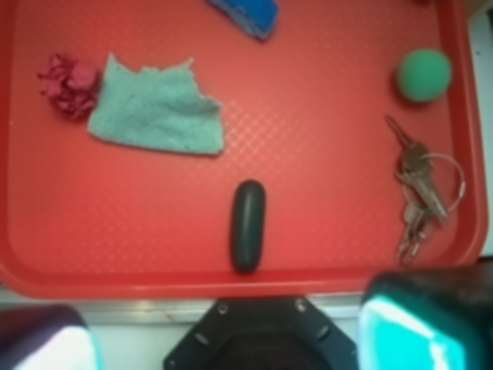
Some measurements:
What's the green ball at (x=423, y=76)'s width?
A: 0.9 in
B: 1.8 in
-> B
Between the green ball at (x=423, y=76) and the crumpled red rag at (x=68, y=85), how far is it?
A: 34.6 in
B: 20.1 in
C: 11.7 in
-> C
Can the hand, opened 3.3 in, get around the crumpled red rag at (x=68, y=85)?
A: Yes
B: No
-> A
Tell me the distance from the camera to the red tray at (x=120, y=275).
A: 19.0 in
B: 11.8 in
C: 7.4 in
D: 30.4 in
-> B
